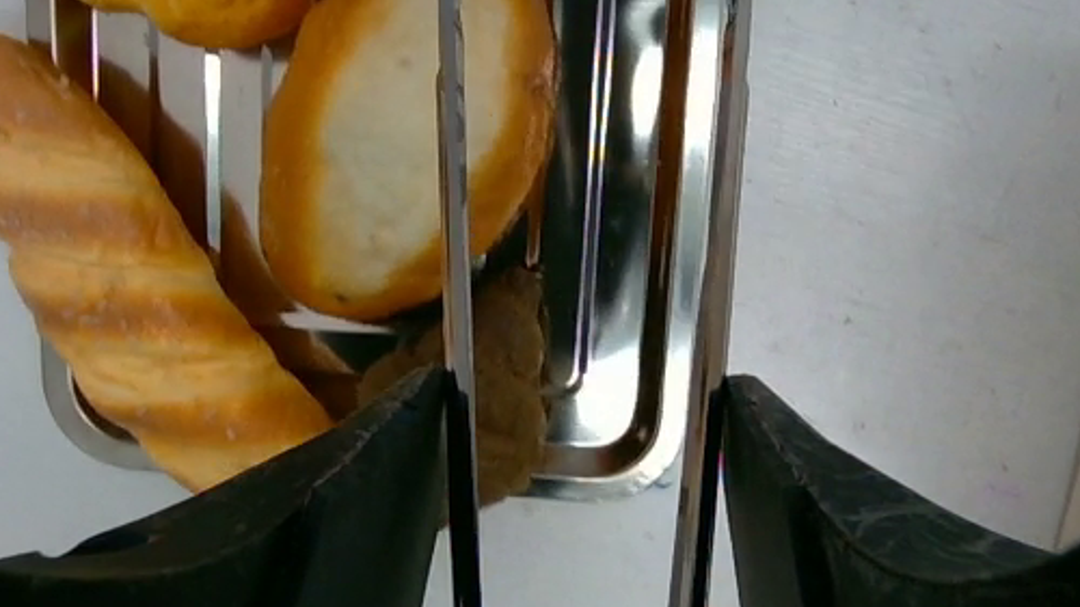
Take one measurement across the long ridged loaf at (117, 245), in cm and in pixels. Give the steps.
True size ≈ 5.9 cm
Edges: (30, 308), (172, 206)
Size in pixels = √((172 - 30)² + (308 - 206)²) = 175 px
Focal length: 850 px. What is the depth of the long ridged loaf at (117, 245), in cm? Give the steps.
Distance = focal length · true size / size in pixels = 850 · 5.9 / 175 = 28.7 cm
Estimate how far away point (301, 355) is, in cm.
34.5
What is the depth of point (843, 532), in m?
0.077
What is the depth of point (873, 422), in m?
0.351
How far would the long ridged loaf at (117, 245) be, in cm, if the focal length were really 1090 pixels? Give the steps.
Distance = focal length · true size / size in pixels = 1090 · 5.9 / 175 = 36.7 cm
